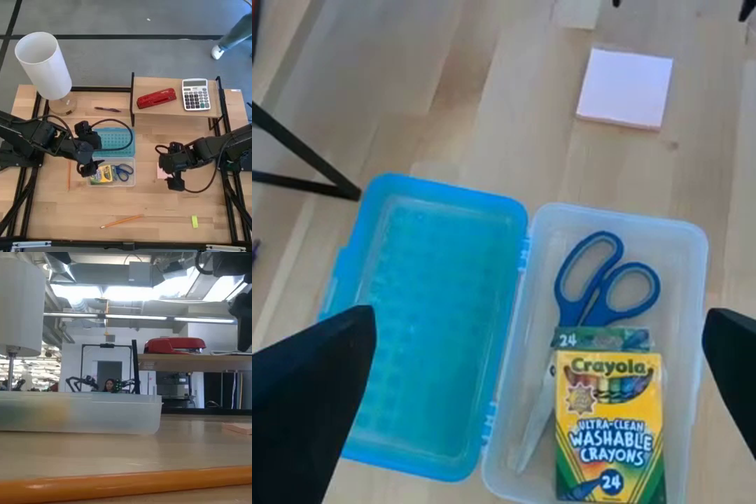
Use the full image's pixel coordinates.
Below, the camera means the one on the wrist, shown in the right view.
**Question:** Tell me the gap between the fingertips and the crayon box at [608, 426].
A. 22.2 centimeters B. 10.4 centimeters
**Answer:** A

